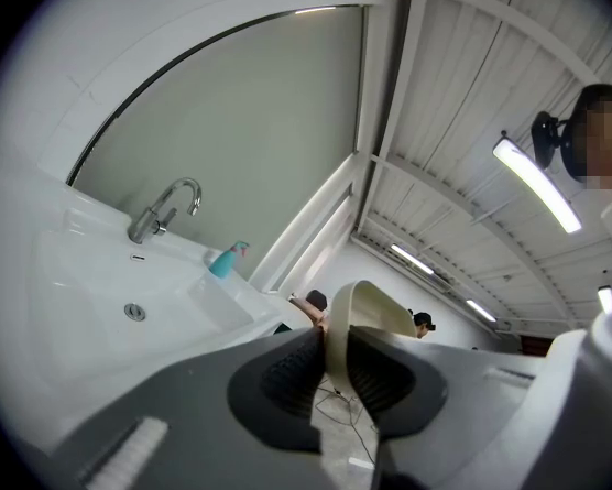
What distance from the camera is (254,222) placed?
123.3cm

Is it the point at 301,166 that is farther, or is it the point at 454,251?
the point at 454,251

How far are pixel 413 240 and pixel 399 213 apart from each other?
0.786 m

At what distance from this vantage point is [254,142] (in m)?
0.793

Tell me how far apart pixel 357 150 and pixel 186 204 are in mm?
1969

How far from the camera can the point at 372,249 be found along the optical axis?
439.0 centimetres

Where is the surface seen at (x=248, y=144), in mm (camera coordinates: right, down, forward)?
(-306, -514, 770)

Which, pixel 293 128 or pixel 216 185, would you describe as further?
pixel 293 128

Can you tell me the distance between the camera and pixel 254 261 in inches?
61.52

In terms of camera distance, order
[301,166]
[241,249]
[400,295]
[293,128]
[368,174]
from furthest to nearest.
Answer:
[400,295] → [368,174] → [301,166] → [293,128] → [241,249]

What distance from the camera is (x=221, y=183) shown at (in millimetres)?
790

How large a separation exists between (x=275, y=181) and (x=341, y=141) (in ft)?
3.065

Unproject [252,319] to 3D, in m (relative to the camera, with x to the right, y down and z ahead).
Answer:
(-0.205, 0.281, 0.588)

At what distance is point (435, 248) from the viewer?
2890 millimetres

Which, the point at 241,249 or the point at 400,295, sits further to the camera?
the point at 400,295

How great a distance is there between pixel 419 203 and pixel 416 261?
1539mm

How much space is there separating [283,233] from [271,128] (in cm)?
107.0

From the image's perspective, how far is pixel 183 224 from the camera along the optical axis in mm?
724

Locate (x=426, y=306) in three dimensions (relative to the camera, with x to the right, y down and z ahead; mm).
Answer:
(3422, 1795, 3865)

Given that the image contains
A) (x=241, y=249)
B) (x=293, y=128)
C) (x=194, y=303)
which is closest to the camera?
(x=194, y=303)

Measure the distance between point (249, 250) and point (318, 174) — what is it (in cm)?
99.0

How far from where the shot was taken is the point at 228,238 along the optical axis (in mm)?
1073

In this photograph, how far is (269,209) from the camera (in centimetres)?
128.9
